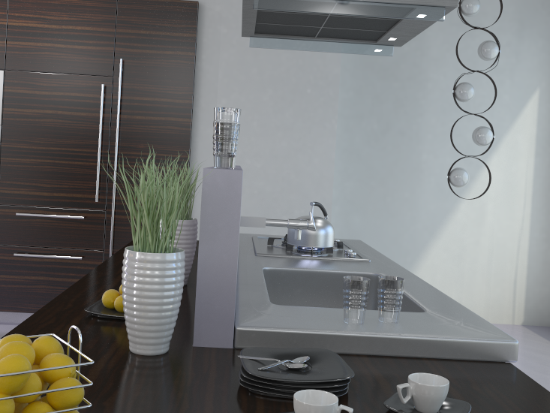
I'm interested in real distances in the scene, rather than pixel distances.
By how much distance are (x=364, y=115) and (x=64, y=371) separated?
511cm

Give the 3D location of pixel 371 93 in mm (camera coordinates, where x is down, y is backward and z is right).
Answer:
(-1008, -5923, 862)

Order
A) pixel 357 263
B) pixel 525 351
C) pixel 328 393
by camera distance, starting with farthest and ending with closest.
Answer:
1. pixel 525 351
2. pixel 357 263
3. pixel 328 393

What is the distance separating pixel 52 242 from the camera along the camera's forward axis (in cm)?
494

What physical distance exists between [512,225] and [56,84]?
4.09 m

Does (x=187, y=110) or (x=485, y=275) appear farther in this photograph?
(x=485, y=275)

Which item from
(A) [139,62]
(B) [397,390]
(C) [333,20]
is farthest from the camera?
(A) [139,62]

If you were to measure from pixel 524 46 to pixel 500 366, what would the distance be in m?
4.96

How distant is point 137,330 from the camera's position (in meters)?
1.56

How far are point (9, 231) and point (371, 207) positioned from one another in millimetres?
3042

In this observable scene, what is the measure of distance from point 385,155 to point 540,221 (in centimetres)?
153

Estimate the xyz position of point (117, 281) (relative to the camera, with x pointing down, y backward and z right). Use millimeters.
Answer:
(276, -2464, -584)

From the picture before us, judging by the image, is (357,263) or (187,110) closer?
(357,263)

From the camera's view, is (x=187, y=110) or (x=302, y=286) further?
(x=187, y=110)

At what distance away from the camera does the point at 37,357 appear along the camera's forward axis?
111cm

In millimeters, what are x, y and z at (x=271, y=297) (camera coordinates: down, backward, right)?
(366, -2696, -16)

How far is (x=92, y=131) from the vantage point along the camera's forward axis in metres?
4.90

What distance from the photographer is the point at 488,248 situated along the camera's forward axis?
6078 millimetres

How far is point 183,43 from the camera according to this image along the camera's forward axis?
490 centimetres

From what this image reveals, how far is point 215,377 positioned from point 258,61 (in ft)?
12.6

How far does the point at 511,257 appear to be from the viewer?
610 centimetres

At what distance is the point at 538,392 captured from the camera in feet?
4.92

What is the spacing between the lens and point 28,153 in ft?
16.0
